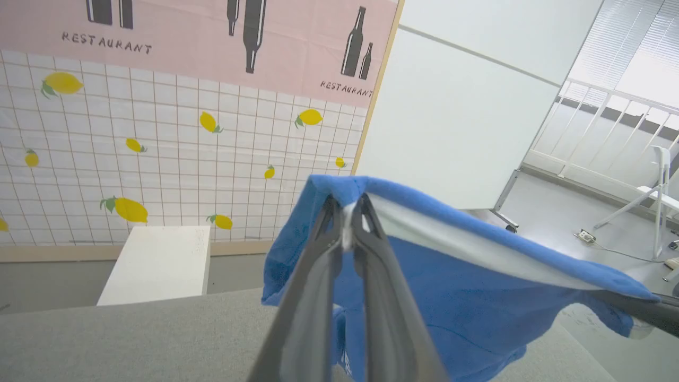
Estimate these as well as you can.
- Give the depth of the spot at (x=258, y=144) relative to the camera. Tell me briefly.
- The spot at (x=258, y=144) is at a depth of 778 millimetres.
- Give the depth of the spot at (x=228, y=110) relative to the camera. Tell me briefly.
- The spot at (x=228, y=110) is at a depth of 704 millimetres.
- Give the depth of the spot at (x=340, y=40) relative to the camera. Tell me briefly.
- The spot at (x=340, y=40) is at a depth of 711 millimetres.
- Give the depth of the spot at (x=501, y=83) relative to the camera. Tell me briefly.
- The spot at (x=501, y=83) is at a depth of 1197 millimetres.
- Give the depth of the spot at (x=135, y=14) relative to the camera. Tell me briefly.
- The spot at (x=135, y=14) is at a depth of 542 millimetres.
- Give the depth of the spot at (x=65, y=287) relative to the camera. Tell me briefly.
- The spot at (x=65, y=287) is at a depth of 697 millimetres.
